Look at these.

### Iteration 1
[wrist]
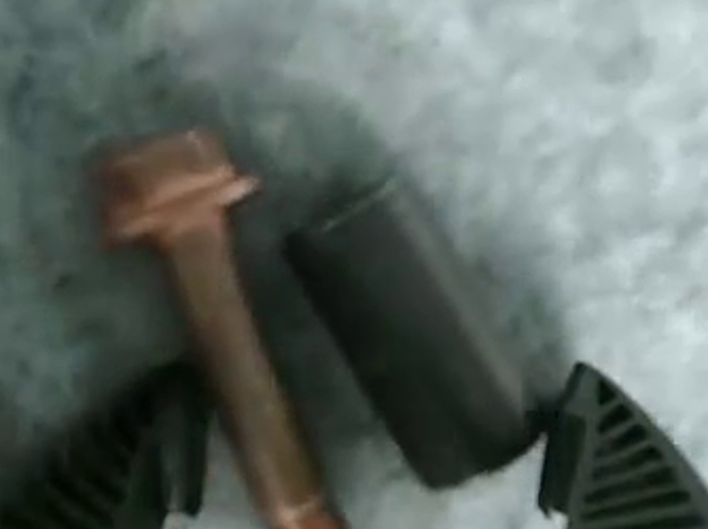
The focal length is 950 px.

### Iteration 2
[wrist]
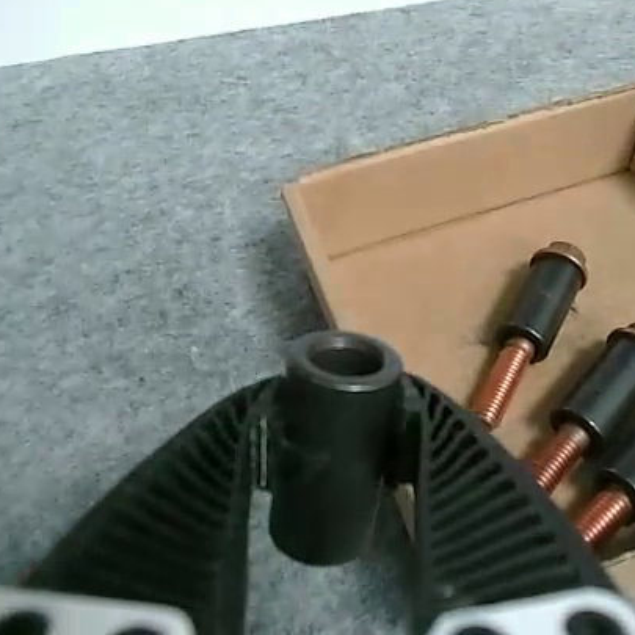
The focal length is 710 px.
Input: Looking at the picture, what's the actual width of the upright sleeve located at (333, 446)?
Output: 2.3 centimeters
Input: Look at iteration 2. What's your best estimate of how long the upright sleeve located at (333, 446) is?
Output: 4.0 centimeters
